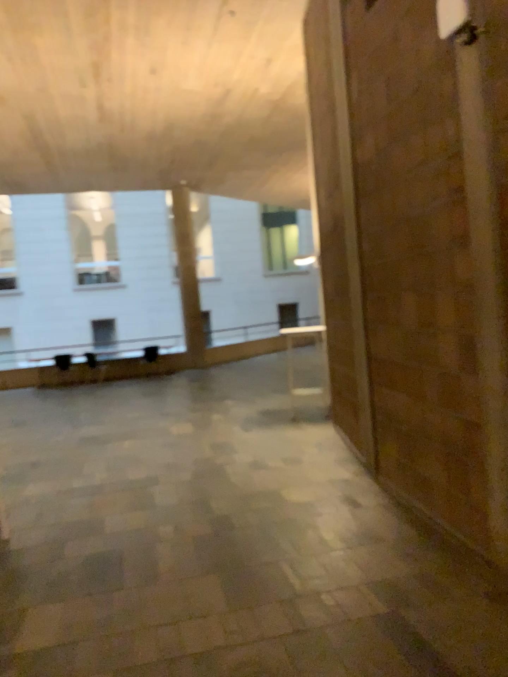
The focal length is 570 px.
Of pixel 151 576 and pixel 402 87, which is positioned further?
pixel 402 87

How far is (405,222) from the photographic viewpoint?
3.78 metres

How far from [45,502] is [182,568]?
188 cm

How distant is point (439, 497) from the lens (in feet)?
11.9

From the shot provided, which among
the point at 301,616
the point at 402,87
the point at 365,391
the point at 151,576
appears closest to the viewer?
the point at 301,616

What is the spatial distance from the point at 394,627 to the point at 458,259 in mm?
1904

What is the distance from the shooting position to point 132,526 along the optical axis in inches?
163

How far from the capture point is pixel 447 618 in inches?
106

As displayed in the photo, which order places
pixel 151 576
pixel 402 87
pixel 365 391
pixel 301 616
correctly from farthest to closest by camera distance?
pixel 365 391 → pixel 402 87 → pixel 151 576 → pixel 301 616

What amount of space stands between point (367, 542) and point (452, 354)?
1.30m

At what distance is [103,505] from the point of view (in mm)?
4617

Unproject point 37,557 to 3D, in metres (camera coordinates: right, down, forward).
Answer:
(-1.43, 1.45, 3.73)

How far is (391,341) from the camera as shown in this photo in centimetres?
421

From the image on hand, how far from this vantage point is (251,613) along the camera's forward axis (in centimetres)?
289

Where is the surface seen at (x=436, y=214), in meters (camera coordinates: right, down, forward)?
(1.06, -0.72, 3.33)

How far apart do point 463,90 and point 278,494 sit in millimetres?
3151

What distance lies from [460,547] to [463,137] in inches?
91.7

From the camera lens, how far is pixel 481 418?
3.06m

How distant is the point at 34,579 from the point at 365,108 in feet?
12.9

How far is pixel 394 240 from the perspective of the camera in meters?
3.98

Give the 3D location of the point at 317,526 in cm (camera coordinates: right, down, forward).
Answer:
(43, 130, 389)

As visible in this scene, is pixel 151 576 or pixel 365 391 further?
pixel 365 391
